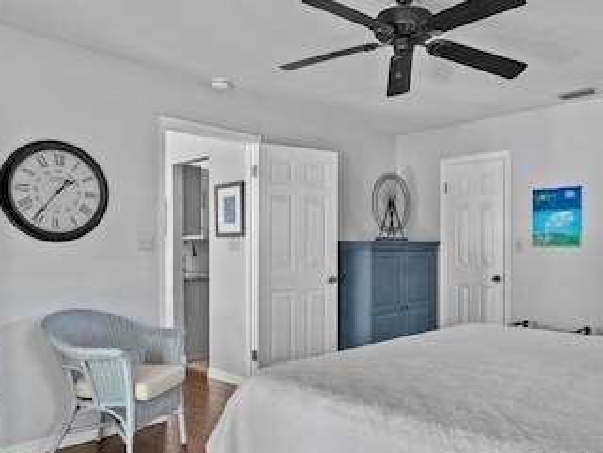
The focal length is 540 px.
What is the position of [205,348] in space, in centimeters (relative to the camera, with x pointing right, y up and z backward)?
(-104, -137, -592)

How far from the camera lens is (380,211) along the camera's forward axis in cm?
560

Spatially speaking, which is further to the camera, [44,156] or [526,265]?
[526,265]

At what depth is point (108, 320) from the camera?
3.41 m

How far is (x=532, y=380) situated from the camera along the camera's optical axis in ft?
6.25

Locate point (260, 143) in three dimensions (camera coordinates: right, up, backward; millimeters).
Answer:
(-326, 663, -4464)

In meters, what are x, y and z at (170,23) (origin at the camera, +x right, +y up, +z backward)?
(-0.72, 1.11, -3.08)

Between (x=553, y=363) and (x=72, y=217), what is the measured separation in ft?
9.35

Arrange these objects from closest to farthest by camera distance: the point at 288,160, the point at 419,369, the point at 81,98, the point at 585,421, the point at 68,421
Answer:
the point at 585,421, the point at 419,369, the point at 68,421, the point at 81,98, the point at 288,160

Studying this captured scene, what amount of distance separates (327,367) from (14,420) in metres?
2.10

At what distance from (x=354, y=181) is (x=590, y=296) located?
7.93 feet

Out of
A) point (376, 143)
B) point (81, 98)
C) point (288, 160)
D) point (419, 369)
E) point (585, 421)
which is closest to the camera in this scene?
point (585, 421)

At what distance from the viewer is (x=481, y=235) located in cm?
509

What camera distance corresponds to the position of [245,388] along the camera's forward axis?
2.02 meters

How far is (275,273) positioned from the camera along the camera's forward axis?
14.7 ft

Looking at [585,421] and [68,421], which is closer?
[585,421]

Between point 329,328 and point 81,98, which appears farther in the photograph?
point 329,328

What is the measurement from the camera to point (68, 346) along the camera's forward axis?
2855 mm

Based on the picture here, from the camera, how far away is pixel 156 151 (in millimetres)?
3839

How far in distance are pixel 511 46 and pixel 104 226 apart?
283 cm

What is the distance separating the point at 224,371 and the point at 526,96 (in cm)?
351

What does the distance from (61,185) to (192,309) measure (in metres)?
2.78

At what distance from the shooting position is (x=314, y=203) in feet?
15.6
